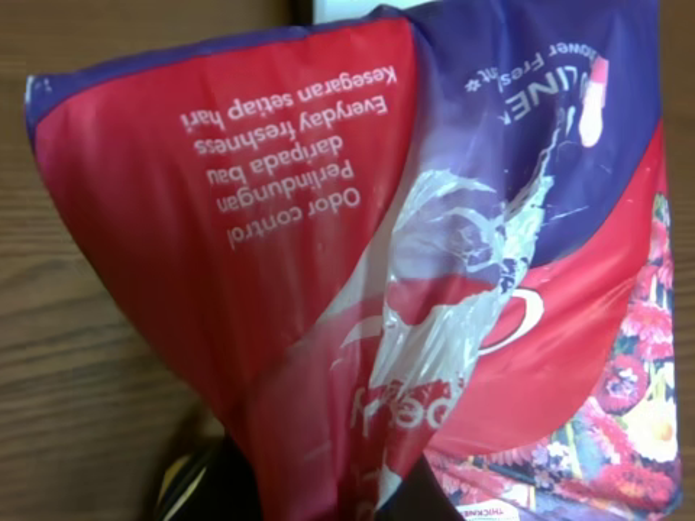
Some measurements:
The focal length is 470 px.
When the spot at (291, 413) and the spot at (607, 365) are compared by distance to the camera, the closer is the spot at (291, 413).
The spot at (291, 23) sits 0.258 metres from the camera.
The depth of the spot at (409, 197) is 0.079 metres.
From the viewpoint of this photo, the spot at (578, 417) is 0.116 metres away.
Looking through the camera, the spot at (409, 322) is about 0.076 metres away.
The 3D distance between the spot at (409, 197) and the spot at (607, 365) comes to 0.074 metres.
The spot at (261, 437) lies at roughly 0.070 metres from the camera.
